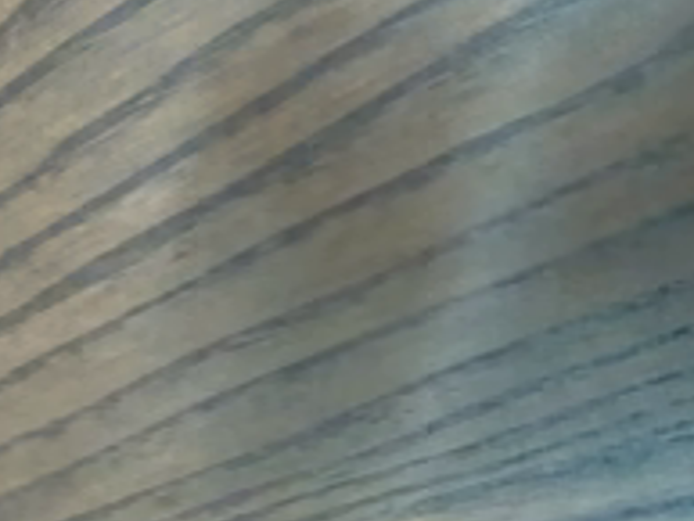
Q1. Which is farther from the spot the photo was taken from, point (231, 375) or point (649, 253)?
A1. point (231, 375)

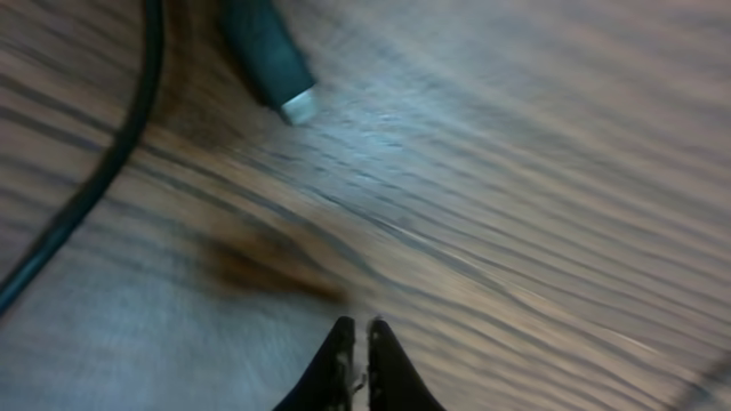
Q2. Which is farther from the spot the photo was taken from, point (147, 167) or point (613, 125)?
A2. point (613, 125)

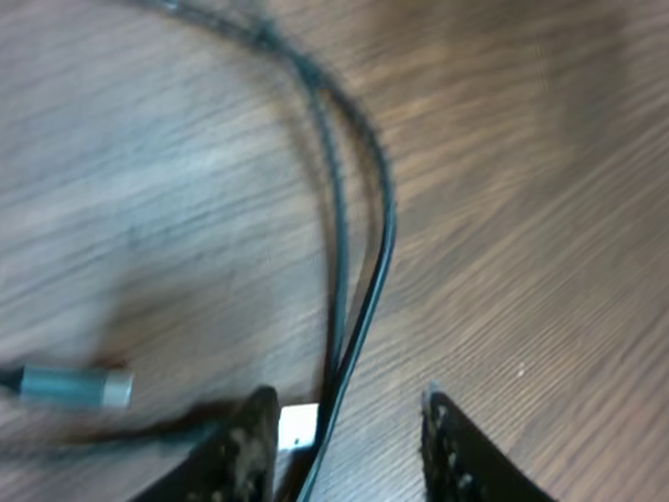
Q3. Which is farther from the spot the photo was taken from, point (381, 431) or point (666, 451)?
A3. point (666, 451)

